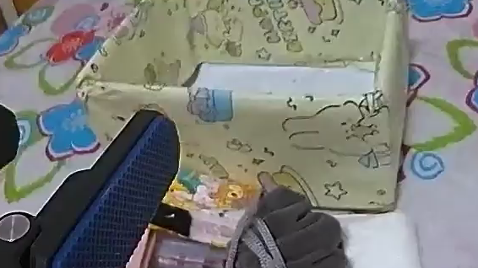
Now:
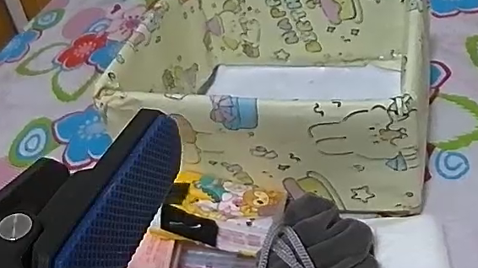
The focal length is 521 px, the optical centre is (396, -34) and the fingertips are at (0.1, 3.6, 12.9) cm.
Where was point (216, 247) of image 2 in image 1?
[189, 237]
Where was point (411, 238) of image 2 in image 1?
[382, 235]
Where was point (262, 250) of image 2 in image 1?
[232, 241]
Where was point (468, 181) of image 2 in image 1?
[442, 182]
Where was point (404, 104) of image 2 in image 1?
[375, 100]
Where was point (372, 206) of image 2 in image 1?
[345, 203]
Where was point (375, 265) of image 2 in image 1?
[344, 259]
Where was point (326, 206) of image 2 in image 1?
[297, 199]
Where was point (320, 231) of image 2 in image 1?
[290, 223]
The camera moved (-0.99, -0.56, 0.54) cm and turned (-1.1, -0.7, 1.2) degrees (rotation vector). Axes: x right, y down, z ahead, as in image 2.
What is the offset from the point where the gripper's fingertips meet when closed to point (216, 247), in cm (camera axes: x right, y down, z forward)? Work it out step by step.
Match in image 1: (189, 237)
Lens distortion: too large to triangulate
Estimated depth ≈ 24.6 cm
Right of the camera ≈ -10.0 cm
Down from the camera ≈ 15.6 cm
From the fingertips = (right, down, depth) - fingertips = (-10.0, 15.6, 24.6) - (0.1, 3.6, 12.9) = (-10.1, 12.0, 11.7) cm
Between the fingers? no
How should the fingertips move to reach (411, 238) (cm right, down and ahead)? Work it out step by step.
Match in image 1: (382, 235)
Lens distortion: too large to triangulate
Estimated depth ≈ 25.6 cm
Right of the camera ≈ 0.8 cm
Down from the camera ≈ 14.9 cm
From the fingertips = (right, down, depth) - fingertips = (0.8, 14.9, 25.6) - (0.1, 3.6, 12.9) = (0.7, 11.3, 12.7) cm
Between the fingers? no
